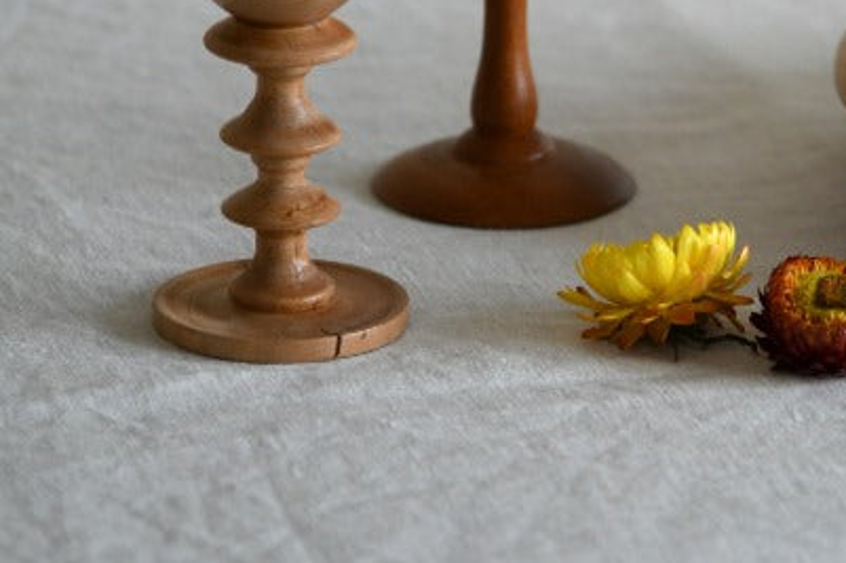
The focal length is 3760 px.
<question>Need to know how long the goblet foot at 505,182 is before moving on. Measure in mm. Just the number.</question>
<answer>58</answer>
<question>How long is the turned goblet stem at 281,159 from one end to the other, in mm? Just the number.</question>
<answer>57</answer>
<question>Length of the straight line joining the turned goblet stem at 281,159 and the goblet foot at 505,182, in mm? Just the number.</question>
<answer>94</answer>
